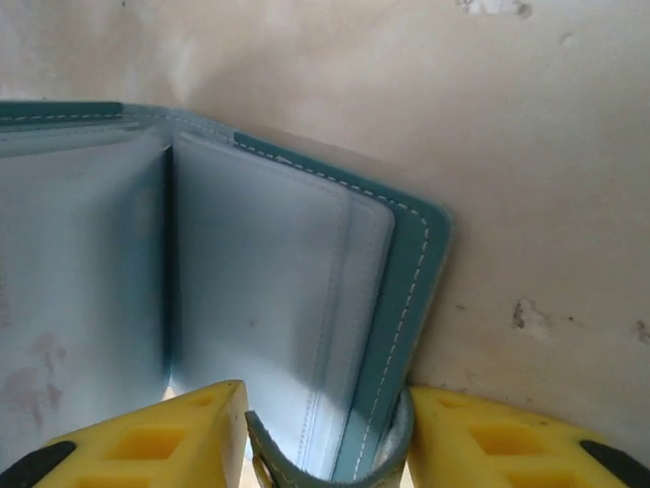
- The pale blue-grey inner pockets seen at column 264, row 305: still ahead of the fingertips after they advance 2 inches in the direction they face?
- No
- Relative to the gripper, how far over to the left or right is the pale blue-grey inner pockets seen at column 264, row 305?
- Left 1.6 centimeters
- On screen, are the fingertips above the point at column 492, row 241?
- No
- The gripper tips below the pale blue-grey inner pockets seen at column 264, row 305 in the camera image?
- Yes
